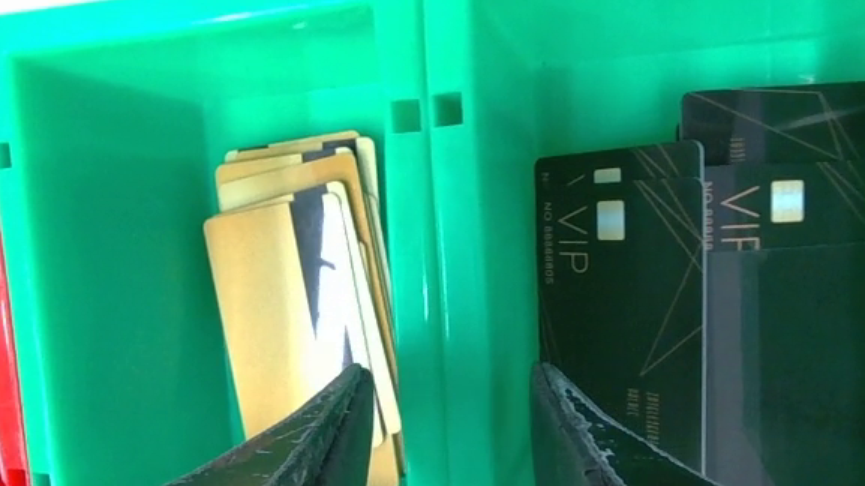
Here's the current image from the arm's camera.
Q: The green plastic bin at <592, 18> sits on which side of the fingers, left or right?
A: Easy: right.
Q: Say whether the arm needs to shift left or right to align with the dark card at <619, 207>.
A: Right, judging by the image.
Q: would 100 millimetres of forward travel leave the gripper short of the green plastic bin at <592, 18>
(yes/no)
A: No
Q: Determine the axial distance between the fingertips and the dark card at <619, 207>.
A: The dark card at <619, 207>: 51 millimetres.
